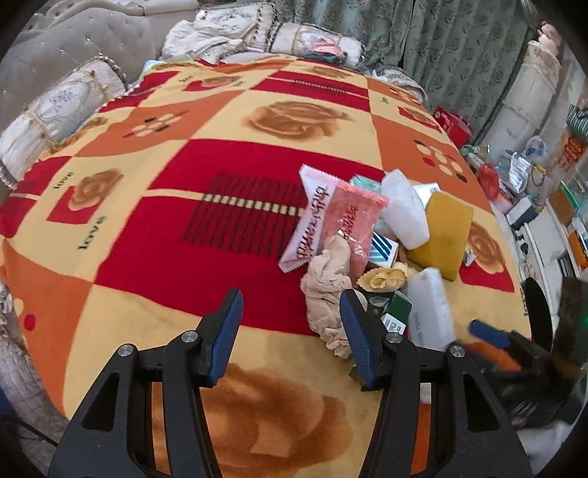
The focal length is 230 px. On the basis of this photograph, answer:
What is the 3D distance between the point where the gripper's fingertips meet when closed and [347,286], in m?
0.048

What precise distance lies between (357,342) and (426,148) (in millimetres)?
499

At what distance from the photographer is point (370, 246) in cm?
18.7

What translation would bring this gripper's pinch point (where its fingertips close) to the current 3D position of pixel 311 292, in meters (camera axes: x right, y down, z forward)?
(0.015, 0.003, 0.033)

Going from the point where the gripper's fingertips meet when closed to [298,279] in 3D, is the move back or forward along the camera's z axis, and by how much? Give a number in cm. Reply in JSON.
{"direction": "forward", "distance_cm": 7.3}

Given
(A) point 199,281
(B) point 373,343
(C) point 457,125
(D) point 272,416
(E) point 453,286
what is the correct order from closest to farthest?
(B) point 373,343 → (D) point 272,416 → (A) point 199,281 → (E) point 453,286 → (C) point 457,125

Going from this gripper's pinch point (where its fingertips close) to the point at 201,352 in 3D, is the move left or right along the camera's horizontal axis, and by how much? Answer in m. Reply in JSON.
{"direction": "left", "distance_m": 0.033}

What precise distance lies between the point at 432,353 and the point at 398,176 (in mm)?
203

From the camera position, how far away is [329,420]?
136 mm

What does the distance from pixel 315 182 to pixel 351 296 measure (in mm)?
99

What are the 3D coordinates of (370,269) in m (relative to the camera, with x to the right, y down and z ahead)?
(0.073, 0.027, 0.198)

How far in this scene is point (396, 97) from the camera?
656 millimetres

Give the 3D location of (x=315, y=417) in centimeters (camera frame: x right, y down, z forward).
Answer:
(1.9, 13.8, 13.6)

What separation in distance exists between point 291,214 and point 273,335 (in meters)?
0.129

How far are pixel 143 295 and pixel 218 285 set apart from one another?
0.073 m

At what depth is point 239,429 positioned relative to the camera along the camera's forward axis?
0.122 metres

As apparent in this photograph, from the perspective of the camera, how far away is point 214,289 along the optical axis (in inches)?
7.30

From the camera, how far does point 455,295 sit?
21.8cm

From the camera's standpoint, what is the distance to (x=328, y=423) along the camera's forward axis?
0.438ft

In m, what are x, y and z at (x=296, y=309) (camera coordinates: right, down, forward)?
(0.005, 0.059, 0.187)

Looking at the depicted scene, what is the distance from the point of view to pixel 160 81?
542 mm

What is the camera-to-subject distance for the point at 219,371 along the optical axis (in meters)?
0.072

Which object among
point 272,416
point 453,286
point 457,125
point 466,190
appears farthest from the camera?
point 457,125

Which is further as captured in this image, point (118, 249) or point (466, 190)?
point (466, 190)

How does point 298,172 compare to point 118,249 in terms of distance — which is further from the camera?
point 298,172

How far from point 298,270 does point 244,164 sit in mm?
165

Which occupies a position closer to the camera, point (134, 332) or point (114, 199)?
point (134, 332)
